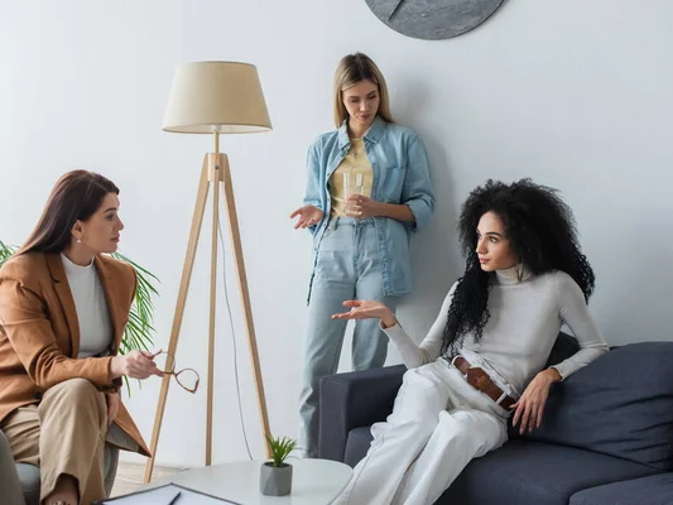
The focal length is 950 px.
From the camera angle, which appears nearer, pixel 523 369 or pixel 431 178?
pixel 523 369

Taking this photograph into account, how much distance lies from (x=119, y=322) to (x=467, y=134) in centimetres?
146

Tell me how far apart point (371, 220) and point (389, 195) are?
129mm

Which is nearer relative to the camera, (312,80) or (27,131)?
(312,80)

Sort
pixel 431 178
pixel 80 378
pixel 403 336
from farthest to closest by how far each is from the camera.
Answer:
pixel 431 178 > pixel 403 336 > pixel 80 378

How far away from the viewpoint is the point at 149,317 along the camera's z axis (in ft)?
14.2

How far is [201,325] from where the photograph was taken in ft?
14.0

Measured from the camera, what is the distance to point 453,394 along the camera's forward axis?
116 inches

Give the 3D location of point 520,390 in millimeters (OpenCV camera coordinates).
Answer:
(570, 428, 2950)

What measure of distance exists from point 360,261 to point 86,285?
1039mm

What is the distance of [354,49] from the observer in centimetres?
378

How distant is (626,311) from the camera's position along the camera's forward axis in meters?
3.18

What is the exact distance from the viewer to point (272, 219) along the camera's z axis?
4.05 metres

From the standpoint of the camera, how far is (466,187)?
3534 mm

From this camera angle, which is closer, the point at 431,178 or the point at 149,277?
the point at 431,178

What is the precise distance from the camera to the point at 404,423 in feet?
9.15

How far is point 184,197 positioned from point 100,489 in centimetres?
196

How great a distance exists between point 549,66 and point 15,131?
8.78 feet

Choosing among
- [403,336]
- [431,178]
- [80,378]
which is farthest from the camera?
[431,178]

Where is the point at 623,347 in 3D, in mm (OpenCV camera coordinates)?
(865, 288, 2883)

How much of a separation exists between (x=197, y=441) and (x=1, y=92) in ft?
6.46

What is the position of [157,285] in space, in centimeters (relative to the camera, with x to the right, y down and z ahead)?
(-82, 15, 435)

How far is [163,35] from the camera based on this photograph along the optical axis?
4.25 m
